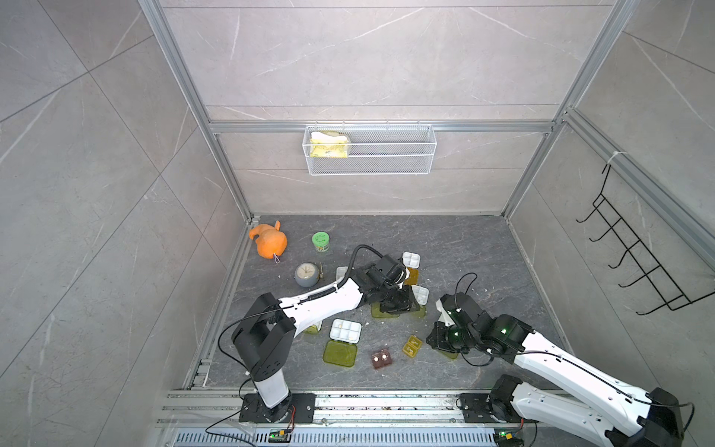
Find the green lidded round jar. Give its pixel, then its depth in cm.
(320, 240), 107.6 cm
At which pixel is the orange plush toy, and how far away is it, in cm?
(271, 241), 103.0 cm
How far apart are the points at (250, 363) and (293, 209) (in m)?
0.87
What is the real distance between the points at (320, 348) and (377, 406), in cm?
23.7
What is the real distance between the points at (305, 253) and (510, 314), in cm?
78.6
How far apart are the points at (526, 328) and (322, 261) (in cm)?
72.5
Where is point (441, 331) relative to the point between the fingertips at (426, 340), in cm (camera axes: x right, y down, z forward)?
1.9, -5.5, -8.6
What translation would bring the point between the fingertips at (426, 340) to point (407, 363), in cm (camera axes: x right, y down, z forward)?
-4.5, 9.3, 6.5
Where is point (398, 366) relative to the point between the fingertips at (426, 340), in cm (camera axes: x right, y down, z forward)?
-7.2, 10.1, 5.7
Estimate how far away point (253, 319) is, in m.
0.48
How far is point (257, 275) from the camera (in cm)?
103.1
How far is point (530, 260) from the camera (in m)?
1.13
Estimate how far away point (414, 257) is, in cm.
107.0
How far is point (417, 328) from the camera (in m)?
0.89
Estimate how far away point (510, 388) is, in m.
0.65
